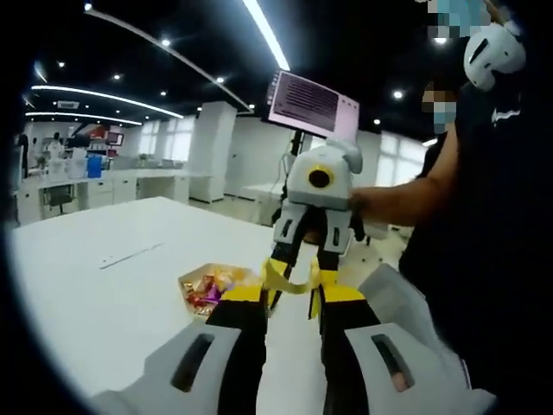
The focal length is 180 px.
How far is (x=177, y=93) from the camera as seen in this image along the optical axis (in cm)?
343.1

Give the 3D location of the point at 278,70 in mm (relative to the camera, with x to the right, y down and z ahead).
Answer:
(-62, -732, 798)

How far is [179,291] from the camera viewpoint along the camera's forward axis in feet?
1.090

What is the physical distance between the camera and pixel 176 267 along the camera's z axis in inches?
16.47

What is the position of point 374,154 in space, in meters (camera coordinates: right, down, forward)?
(2.249, -1.349, 4.374)

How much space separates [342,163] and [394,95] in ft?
12.162

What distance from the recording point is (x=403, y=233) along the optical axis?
3.927 metres

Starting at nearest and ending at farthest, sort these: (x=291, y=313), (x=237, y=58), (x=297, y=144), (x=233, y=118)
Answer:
(x=291, y=313) → (x=297, y=144) → (x=237, y=58) → (x=233, y=118)

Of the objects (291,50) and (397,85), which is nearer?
(291,50)

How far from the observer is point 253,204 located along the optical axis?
4.844m

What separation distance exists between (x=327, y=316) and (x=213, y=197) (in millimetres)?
4663

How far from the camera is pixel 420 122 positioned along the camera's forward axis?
3253 millimetres

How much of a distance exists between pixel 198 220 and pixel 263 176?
406.1 cm

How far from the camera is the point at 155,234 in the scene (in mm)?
557

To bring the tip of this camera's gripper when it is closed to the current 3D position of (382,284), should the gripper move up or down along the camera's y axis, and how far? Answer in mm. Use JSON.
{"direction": "down", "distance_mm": 109}

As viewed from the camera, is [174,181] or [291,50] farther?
[174,181]

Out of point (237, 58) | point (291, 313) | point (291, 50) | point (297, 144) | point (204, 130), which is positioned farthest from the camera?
point (204, 130)

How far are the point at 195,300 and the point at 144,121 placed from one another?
24.710 feet

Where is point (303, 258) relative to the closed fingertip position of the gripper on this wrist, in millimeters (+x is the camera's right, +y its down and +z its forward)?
(52, 143, 525)

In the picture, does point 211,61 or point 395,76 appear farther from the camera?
point 211,61

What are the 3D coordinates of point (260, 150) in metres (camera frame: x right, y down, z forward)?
(-0.797, -1.460, 4.745)

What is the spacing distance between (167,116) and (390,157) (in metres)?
7.013

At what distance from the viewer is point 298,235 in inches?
8.07

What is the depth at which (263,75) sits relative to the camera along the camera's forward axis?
2863 mm

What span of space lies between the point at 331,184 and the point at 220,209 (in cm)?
394.4

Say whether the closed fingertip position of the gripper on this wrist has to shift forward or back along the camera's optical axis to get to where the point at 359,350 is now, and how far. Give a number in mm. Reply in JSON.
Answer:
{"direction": "back", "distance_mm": 79}

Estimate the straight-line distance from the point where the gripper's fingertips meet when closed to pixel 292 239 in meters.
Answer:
0.072
